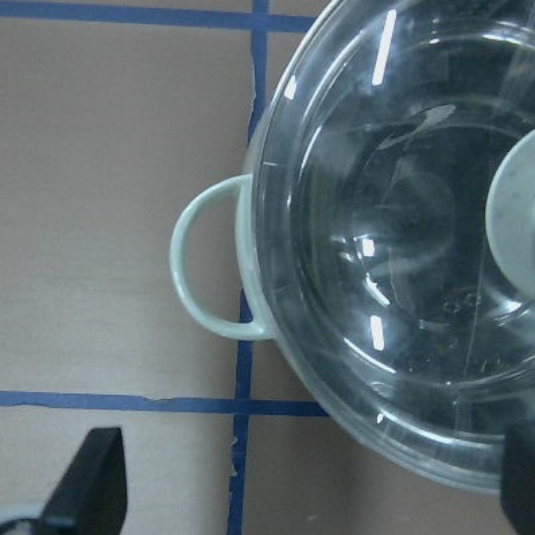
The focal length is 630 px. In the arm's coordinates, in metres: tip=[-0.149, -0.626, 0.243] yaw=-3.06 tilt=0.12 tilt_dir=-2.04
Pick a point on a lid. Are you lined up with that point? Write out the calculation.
Lid: at (449, 320)
Going straight down, the gripper lands at: (283, 359)
Offset right in the picture ~ 0.097 m
Offset up in the picture ~ 0.004 m
Picture right, in the arm's axes = (cos(yaw), sin(yaw)) = (cos(-3.06), sin(-3.06)) = (-0.997, -0.082)
Picture up, in the arm's axes = (-sin(yaw), cos(yaw)) = (0.082, -0.997)
Move = offset right * picture right + offset up * picture up = 0.097 * (-0.997, -0.082) + 0.004 * (0.082, -0.997) = (-0.096, -0.012) m
New position = tip + move = (-0.149, -0.626) + (-0.096, -0.012) = (-0.245, -0.638) m
Distance to move = sqrt((-0.096)**2 + (-0.012)**2) = 0.097 m
Lined up (within 0.02 m)? 0.097 >= 0.02, so no
